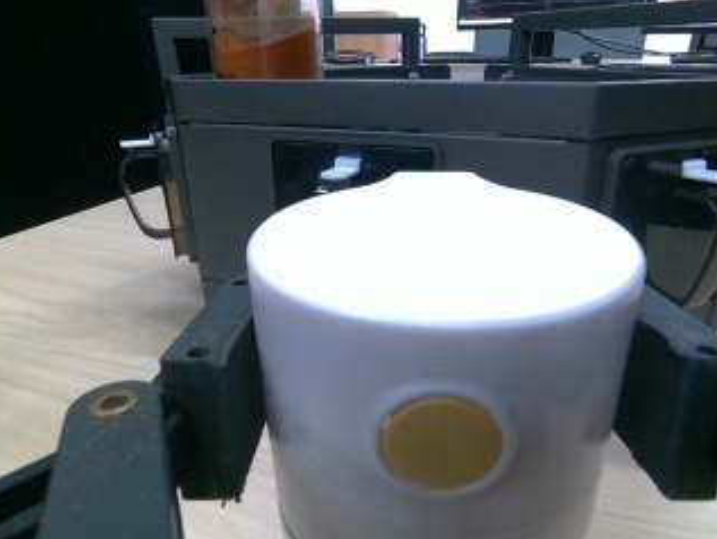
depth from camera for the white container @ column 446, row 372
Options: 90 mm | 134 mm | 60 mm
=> 60 mm
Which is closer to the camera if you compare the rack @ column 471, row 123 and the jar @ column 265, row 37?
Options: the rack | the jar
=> the rack
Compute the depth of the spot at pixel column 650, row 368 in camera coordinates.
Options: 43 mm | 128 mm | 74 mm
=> 74 mm
